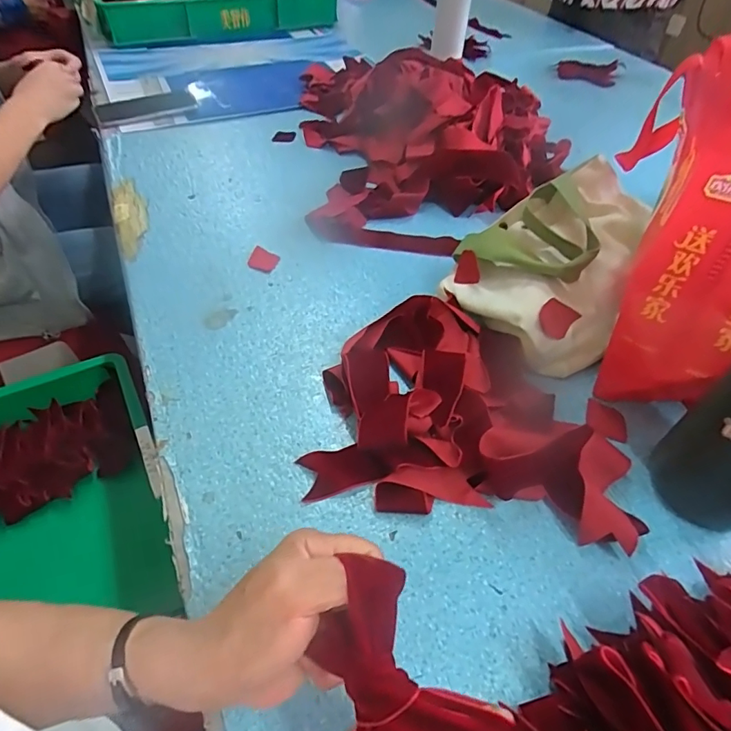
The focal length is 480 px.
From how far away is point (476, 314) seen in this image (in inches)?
18.76

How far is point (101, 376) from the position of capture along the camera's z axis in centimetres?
67.2

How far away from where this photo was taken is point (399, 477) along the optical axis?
1.215 ft

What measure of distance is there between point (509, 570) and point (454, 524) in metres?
0.048

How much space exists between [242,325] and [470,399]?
0.243 meters

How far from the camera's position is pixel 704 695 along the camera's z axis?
237 mm

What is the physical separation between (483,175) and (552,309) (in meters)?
0.285

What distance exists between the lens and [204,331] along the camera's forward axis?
0.482 meters

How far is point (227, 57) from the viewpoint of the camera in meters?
1.026

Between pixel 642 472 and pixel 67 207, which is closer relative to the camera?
pixel 642 472

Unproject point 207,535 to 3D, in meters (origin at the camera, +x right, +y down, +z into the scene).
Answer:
(-0.113, 0.122, 0.346)

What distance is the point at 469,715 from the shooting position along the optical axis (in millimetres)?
222

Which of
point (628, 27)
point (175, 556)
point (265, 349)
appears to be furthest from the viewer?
point (628, 27)

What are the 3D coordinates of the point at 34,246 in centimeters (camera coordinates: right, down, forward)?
(-49.9, -18.0, 72.7)

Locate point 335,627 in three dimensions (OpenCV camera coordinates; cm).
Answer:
(-1.5, 13.0, 24.0)

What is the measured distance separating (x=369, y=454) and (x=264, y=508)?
0.090 m

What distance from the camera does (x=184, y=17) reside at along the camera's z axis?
1.010m

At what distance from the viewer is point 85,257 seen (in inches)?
31.40

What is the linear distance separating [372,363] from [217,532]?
0.185 metres

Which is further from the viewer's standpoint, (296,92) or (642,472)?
(296,92)

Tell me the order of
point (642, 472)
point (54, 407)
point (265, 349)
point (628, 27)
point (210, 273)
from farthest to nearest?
1. point (628, 27)
2. point (54, 407)
3. point (210, 273)
4. point (265, 349)
5. point (642, 472)

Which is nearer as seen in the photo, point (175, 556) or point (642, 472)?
point (175, 556)

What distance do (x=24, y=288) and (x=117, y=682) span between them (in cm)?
69.6
